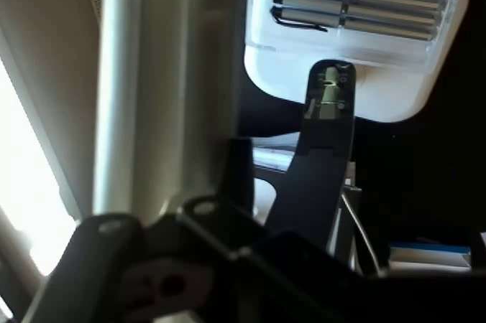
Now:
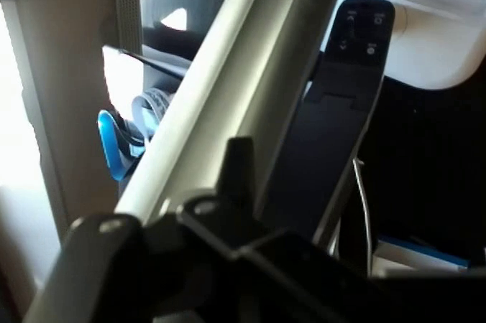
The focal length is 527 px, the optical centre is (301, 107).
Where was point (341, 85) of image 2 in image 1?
[325, 140]
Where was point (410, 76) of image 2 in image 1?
[376, 114]
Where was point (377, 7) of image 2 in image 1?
[339, 66]
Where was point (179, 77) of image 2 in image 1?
hidden
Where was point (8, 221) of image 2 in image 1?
hidden
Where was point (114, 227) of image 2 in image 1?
on the gripper
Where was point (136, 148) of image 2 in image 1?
hidden
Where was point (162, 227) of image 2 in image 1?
on the gripper
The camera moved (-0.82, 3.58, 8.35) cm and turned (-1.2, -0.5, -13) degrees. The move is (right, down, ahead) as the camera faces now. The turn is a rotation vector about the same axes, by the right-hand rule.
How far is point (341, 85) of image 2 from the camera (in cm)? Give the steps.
Match in image 1: (325, 140)
Lens distortion: small
Without the rotation = (325, 140) rotated by (1.2, 0.5, 13) degrees = (323, 134)
Disparity in y = 134 − 85 = 49 px
Pixels from centre = 134 − 107 = 27 px
Depth = (focal length × move down − pixels from centre × move ahead) / disparity = (527 × 3.58 − 27 × 8.35) / 49 = (1886.66 − 225.45) / 49 = 1661.21 / 49 = 33.9 cm
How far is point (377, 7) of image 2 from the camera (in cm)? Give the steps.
Match in image 1: (339, 66)
Lens distortion: small
Without the rotation = (339, 66) rotated by (1.2, 0.5, 13) degrees = (353, 65)
Disparity in y = 65 − 7 = 58 px
Pixels from centre = 65 − 107 = -42 px
Depth = (focal length × move down − pixels from centre × move ahead) / disparity = (527 × 3.58 − (-42) × 8.35) / 58 = (1886.66 − (-350.7)) / 58 = 2237.36 / 58 = 38.6 cm
